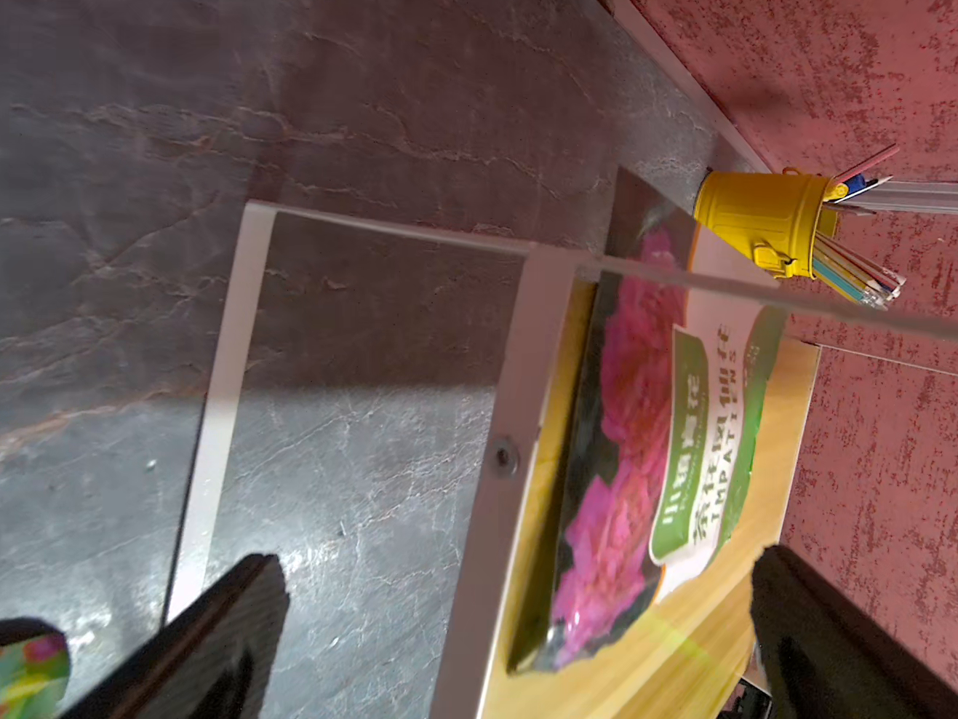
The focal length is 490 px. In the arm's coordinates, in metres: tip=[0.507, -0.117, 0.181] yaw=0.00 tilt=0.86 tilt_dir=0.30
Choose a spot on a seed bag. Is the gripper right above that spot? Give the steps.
Seed bag: at (647, 423)
Where the gripper would land: (516, 572)
Offset right in the picture ≈ 0.038 m
Offset up in the picture ≈ 0.017 m
Picture right, in the arm's axes = (cos(yaw), sin(yaw)) = (cos(0.00), sin(0.00)) = (1.000, 0.000)
Picture up, in the arm's axes = (-sin(yaw), cos(yaw)) = (0.000, 1.000)
Move = offset right × picture right + offset up × picture up = 0.038 × (1.000, 0.000) + 0.017 × (0.000, 1.000) = (0.038, 0.017) m
Goal = tip + move = (0.507, -0.117) + (0.038, 0.017) = (0.545, -0.100) m
Length of the move = √(0.038² + 0.017²) = 0.042 m
Lined up (within 0.02 m)? 0.042 ≥ 0.02, so no
